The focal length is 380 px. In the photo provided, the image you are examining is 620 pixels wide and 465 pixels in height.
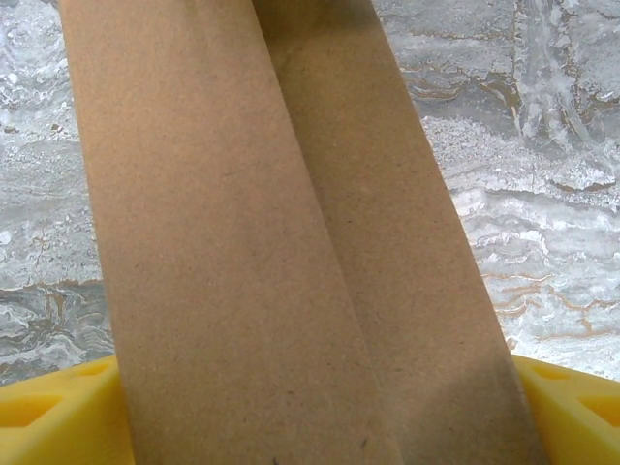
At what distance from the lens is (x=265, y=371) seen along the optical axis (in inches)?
2.60

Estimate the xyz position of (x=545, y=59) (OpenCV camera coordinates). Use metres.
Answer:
(0.162, -0.122, 0.264)

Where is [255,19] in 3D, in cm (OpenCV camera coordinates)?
(-1.3, -4.6, 8.2)

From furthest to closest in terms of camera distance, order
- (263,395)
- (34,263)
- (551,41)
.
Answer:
(551,41) > (34,263) > (263,395)

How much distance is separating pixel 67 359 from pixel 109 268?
0.203 metres

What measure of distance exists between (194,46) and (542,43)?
280mm

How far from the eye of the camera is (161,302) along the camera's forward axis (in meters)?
0.071

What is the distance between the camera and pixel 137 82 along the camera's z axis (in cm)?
8.4

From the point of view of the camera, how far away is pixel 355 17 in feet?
0.301

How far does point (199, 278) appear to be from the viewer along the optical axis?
0.233ft

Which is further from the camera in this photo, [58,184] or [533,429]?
[58,184]

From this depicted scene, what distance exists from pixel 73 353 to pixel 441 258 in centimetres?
24.1

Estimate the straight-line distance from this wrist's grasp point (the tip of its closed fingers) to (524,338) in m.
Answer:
0.174

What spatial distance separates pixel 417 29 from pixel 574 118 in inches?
4.94

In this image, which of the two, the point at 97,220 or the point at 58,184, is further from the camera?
the point at 58,184

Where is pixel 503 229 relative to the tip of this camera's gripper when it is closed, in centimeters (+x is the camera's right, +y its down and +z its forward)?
(11.6, -3.7, 14.2)

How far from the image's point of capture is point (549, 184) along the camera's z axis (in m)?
0.240

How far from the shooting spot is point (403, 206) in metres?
0.081

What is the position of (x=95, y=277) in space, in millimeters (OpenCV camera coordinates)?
(-141, 29, 242)

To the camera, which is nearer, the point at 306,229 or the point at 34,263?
the point at 306,229

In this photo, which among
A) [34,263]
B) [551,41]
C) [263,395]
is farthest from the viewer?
[551,41]

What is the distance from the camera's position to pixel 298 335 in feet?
0.220

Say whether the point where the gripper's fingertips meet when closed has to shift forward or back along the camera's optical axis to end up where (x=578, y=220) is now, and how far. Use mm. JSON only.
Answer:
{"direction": "forward", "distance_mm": 140}

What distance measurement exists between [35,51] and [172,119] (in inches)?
12.03

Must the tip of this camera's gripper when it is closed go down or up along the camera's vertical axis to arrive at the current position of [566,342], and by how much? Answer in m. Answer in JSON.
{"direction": "down", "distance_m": 0.028}

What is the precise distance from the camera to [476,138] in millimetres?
252
